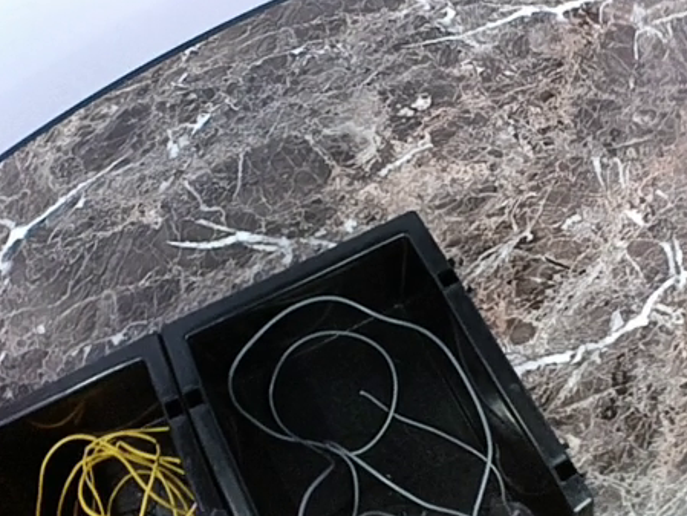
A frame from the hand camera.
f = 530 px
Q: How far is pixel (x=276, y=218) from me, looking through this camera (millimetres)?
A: About 321 mm.
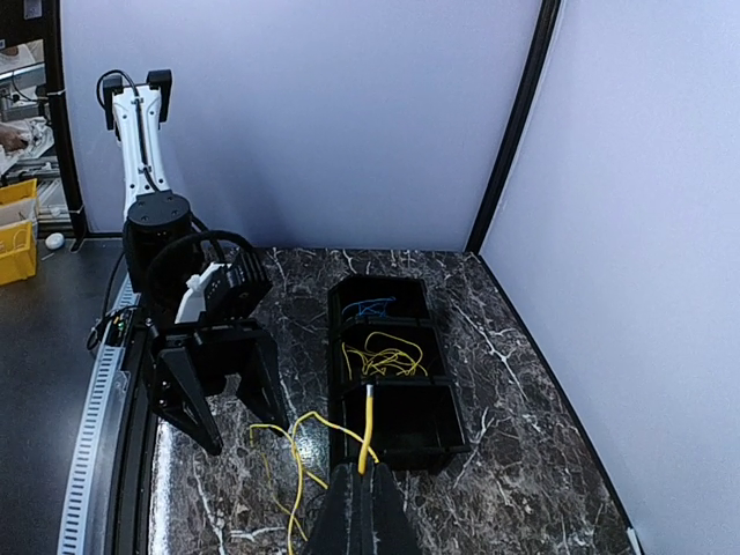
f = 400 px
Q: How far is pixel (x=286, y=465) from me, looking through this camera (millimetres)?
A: About 501 mm.
